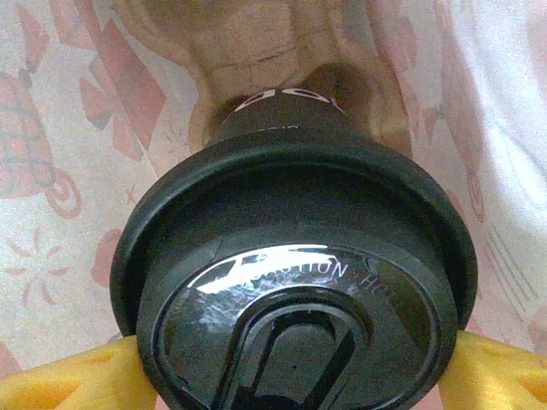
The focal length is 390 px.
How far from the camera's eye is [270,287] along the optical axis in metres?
0.07

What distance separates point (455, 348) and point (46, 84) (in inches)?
5.70

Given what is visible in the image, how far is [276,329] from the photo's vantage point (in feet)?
0.24

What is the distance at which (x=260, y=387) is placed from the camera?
81 mm

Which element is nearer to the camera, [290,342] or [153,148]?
[290,342]

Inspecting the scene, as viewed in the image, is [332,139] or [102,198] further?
[102,198]

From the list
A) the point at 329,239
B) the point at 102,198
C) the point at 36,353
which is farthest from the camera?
the point at 102,198

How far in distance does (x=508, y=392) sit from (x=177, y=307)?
0.06 m

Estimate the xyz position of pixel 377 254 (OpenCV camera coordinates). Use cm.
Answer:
(1.8, 0.9, 6.7)

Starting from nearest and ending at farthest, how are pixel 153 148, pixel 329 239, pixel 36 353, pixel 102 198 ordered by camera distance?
pixel 329 239 → pixel 36 353 → pixel 102 198 → pixel 153 148

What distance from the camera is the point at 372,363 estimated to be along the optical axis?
0.08m

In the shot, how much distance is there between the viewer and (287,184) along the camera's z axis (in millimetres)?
75

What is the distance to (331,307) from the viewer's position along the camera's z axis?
0.229 ft

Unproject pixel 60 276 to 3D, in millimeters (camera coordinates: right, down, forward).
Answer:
(-65, 22, 121)

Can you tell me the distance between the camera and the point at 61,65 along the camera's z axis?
14.2cm

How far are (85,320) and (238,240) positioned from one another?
0.282 feet

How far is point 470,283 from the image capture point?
0.287 ft

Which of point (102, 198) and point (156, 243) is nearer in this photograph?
point (156, 243)

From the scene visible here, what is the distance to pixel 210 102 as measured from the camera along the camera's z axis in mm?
180

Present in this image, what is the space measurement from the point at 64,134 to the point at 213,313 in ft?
0.32

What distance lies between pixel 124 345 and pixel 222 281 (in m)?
0.03

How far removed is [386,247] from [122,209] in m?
0.12

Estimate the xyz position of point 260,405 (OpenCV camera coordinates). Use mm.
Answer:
(-3, 43, 83)
